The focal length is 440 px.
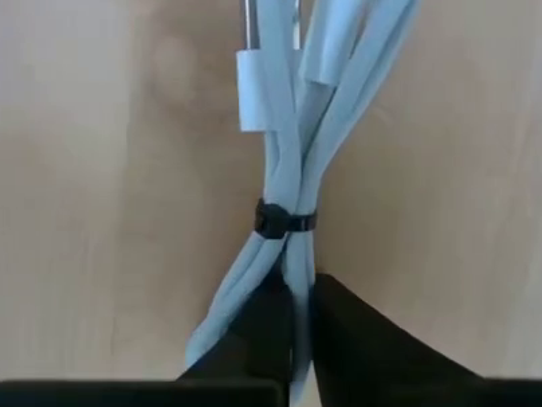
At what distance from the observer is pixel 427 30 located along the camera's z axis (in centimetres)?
10.3

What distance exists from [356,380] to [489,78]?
78 mm

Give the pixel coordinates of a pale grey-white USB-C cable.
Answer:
(282, 148)

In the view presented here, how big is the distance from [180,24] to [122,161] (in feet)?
0.114

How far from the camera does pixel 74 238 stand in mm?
106

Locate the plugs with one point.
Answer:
(256, 87)

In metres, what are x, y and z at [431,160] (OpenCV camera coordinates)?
(0.038, -0.010, 0.106)

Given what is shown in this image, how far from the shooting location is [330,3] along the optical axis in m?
0.090

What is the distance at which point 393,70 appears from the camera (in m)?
0.103

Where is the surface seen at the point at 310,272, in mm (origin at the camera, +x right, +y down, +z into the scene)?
(9, 16, 99)

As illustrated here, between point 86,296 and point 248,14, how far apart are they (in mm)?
78

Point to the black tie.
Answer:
(282, 220)

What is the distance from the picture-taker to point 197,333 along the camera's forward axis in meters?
0.105

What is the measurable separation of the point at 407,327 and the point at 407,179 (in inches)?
1.46

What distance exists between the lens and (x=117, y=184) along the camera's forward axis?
4.12 inches

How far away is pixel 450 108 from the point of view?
105 mm

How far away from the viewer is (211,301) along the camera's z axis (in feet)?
0.353
